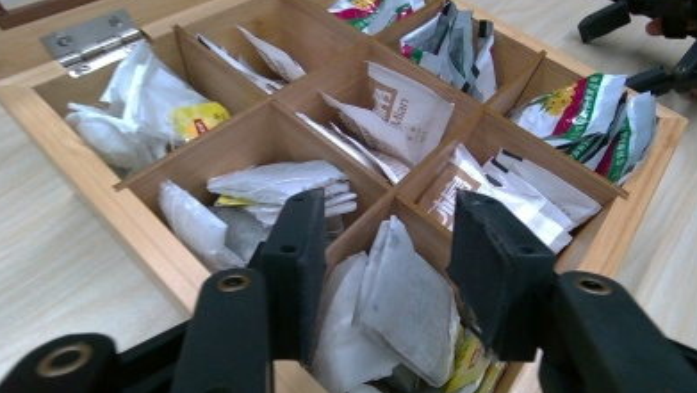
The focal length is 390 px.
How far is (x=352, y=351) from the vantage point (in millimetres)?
125

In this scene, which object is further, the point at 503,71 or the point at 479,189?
the point at 503,71

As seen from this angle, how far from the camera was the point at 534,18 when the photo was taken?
0.386 m

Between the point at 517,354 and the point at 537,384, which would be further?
the point at 537,384

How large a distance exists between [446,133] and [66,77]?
0.575 ft

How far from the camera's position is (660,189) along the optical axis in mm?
267

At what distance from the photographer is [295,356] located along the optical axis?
7.9cm

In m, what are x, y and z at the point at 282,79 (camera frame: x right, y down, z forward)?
(-0.042, -0.075, 0.249)

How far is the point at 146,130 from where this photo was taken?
0.158m

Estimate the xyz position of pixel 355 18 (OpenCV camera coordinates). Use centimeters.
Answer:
(0.5, -11.2, 24.5)

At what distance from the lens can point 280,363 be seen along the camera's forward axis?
109 mm

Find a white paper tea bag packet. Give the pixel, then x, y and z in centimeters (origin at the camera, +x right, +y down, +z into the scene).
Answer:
[399,301], at (1.6, 3.3, 12.2)

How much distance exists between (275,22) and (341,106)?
0.087 m

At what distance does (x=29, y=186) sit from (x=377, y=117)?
0.200 m

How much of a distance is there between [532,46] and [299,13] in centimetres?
13.6

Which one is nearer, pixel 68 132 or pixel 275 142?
pixel 68 132

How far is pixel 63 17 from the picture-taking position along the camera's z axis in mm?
172

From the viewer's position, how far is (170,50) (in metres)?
0.198
